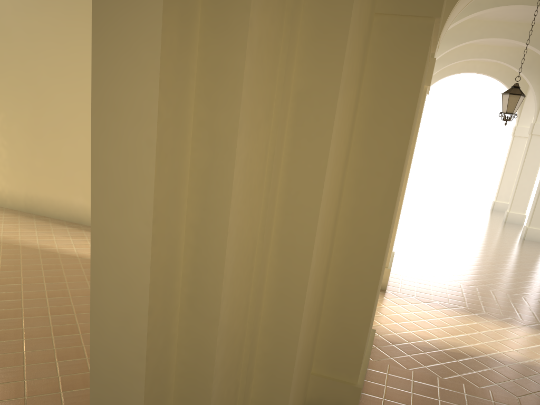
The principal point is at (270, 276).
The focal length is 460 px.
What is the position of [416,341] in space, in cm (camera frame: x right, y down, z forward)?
(210, 94, 659)

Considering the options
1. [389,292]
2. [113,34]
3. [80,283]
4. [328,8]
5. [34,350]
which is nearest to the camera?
[113,34]

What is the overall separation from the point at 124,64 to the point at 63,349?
13.0 feet

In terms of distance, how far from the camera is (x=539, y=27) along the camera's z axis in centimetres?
1427

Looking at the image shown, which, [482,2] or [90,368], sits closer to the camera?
[90,368]

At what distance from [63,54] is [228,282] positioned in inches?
356

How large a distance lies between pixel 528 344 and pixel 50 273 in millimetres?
7486

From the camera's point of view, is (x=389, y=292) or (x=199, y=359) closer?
(x=199, y=359)

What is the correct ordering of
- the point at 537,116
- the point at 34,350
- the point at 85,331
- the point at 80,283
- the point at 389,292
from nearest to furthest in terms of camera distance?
the point at 34,350 → the point at 85,331 → the point at 80,283 → the point at 389,292 → the point at 537,116

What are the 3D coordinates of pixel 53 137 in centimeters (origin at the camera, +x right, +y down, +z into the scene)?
(-469, -299, 1000)

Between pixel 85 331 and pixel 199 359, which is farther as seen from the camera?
pixel 85 331

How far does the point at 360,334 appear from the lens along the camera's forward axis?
4.29 m

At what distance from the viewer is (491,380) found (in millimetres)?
5765

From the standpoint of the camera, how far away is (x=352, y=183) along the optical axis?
3.95 meters

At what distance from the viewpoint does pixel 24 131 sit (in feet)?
33.4

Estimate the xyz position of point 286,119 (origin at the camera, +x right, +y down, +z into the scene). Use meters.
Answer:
(0.11, -1.00, 2.96)

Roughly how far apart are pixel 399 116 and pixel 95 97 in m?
2.46

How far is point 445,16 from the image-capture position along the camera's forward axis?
724 centimetres

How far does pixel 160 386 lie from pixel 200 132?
4.74 feet

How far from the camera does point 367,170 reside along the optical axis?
388 cm

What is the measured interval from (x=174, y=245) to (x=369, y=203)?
2.05 meters

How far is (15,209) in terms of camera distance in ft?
35.5

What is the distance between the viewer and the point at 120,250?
232 cm
